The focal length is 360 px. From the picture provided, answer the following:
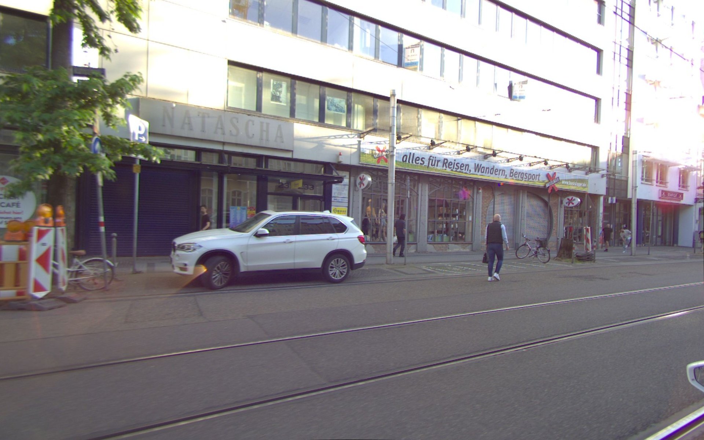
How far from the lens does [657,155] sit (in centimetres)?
2883

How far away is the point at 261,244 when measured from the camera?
8.25 m

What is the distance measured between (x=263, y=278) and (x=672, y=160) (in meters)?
34.4

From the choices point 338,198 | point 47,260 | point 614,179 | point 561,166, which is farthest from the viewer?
point 614,179

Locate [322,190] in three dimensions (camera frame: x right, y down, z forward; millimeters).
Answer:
(-1312, -1274, 14822)

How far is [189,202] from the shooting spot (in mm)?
12449

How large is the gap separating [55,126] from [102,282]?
2.97m

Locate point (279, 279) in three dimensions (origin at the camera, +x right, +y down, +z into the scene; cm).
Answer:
(-182, 133, 876)

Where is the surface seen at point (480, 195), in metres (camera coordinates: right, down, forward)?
(6.81, -1.43, 19.59)

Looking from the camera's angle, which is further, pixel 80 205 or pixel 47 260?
pixel 80 205

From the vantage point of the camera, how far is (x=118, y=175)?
11.5 metres

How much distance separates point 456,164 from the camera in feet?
58.3

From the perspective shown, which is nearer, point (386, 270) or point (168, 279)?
point (168, 279)

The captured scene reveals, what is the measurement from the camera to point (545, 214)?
22523mm

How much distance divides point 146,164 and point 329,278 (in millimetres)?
7417

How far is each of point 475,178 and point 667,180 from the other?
22199 mm

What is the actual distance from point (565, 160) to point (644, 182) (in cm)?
1267

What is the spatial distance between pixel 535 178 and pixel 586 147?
689cm

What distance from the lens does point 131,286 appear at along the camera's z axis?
24.0 feet

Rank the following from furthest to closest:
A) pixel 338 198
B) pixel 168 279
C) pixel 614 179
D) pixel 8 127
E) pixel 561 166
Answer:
1. pixel 614 179
2. pixel 561 166
3. pixel 338 198
4. pixel 8 127
5. pixel 168 279

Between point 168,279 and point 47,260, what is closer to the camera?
point 47,260

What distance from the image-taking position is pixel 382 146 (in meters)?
15.6

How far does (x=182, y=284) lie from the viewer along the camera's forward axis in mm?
7792
